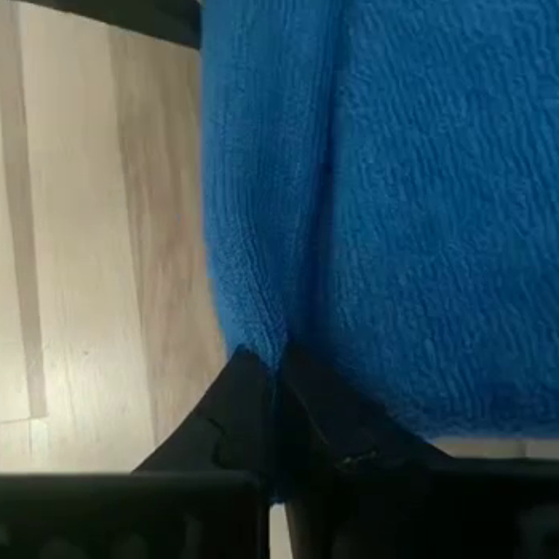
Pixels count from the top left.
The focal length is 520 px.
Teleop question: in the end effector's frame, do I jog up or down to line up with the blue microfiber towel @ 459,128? up
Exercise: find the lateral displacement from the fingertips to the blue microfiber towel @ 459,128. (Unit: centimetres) 4.0 right
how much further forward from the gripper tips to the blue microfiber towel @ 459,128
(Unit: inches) 0.4
